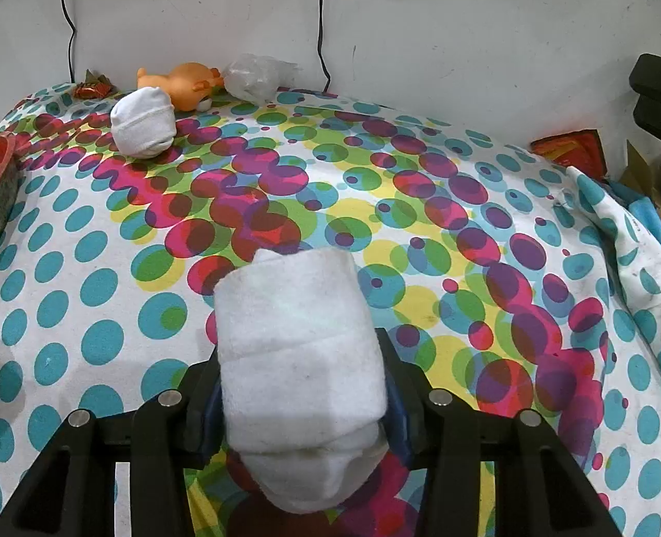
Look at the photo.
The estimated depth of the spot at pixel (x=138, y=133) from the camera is 17.0 cm.
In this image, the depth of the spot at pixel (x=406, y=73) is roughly 23.4 cm.
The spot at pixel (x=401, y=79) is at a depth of 24.1 cm.
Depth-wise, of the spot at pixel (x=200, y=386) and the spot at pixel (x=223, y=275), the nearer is the spot at pixel (x=200, y=386).
